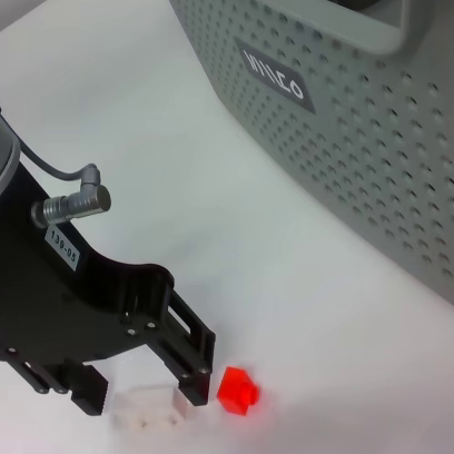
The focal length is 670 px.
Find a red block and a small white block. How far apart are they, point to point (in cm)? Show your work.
Red block: pixel (237, 390), depth ≈ 30.1 cm
Small white block: pixel (148, 411), depth ≈ 31.5 cm
Offset in the image plane ≈ 4.2 cm
Depth offset = 31.5 − 30.1 = 1.4 cm
Straight-line distance = √(offset in the image plane² + depth offset²) = √(4.2² + 1.4²) = 4.4 cm
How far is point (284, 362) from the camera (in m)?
0.314
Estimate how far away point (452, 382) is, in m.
0.277
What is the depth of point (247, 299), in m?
0.345
